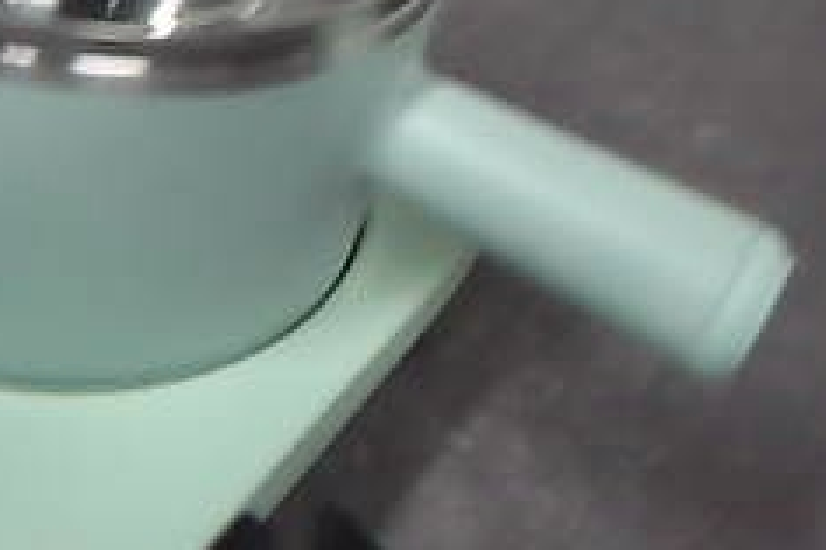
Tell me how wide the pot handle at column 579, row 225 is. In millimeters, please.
28 millimeters
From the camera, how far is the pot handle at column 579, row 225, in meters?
0.298 meters
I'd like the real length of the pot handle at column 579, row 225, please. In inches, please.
3.1 inches
